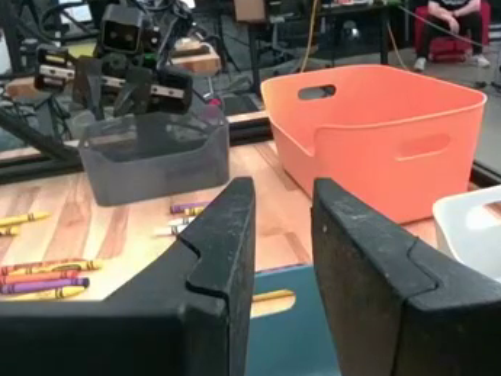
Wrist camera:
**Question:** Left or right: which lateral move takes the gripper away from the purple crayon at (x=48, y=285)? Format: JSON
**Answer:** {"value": "right"}

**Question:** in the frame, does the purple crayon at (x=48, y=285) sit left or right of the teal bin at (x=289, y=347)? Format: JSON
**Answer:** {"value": "left"}

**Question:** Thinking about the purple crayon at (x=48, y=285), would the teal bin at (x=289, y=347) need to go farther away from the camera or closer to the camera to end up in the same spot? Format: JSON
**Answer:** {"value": "farther"}

